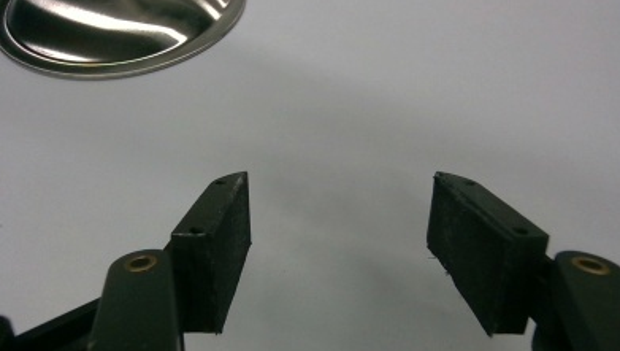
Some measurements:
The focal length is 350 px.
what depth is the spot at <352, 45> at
19.5 centimeters.
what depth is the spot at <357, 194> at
14.1 centimeters.
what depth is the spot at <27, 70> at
17.6 centimeters.
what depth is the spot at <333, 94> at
17.3 centimeters.
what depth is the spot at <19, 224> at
13.0 centimeters.
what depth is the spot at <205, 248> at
6.4 centimeters.
